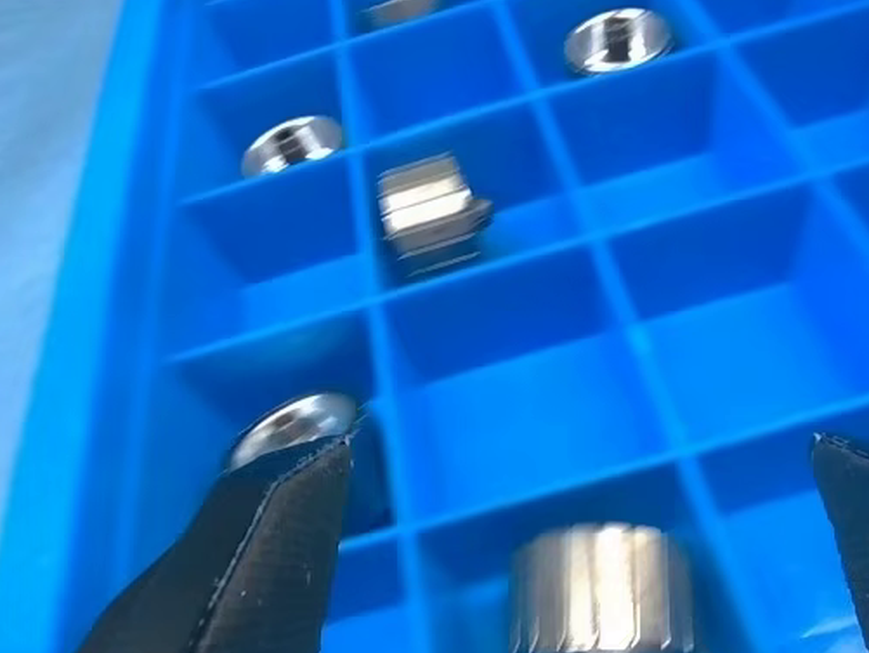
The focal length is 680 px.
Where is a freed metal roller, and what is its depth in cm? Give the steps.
Pixel: (604, 596)
Endpoints: (512, 613), (692, 613)
Span in the image = 692 − 512 = 180 px
Actual span ≈ 3.2 cm
Depth = focal length × actual span / span in the image = 680 × 3.2 / 180 = 12.1 cm
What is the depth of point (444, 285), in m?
0.154
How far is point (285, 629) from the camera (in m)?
0.074
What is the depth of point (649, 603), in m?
0.119
